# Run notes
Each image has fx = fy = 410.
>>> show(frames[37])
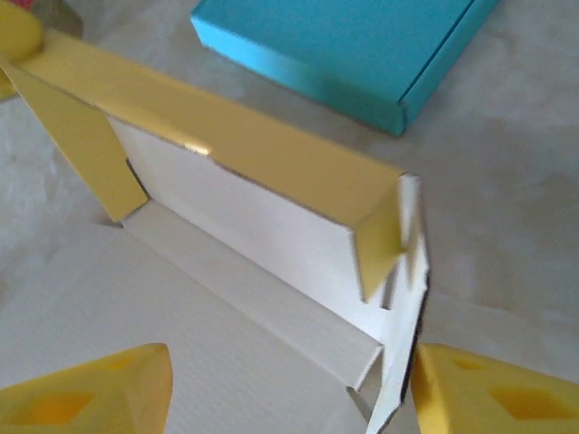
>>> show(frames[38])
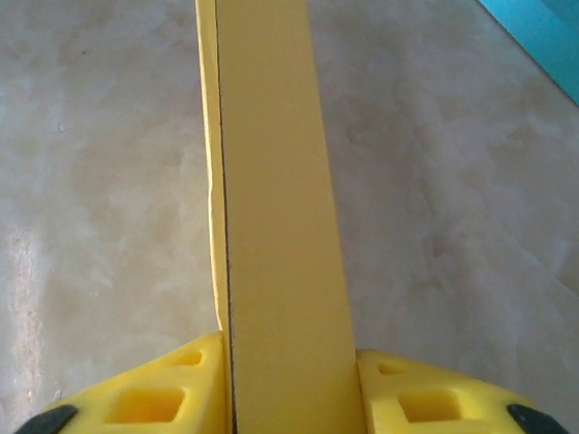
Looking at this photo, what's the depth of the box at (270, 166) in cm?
10

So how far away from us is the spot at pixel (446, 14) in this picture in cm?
30

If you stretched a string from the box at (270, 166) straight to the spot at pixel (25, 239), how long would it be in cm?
19

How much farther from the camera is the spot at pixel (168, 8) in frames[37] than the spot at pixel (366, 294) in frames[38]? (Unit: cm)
15

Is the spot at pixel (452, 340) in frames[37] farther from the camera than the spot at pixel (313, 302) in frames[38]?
yes

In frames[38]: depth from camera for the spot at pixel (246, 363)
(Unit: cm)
8

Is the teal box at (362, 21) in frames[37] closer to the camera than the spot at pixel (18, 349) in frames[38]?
no

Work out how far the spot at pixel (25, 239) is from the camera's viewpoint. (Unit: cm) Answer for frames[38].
22

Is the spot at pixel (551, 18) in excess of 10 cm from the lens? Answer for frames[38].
yes

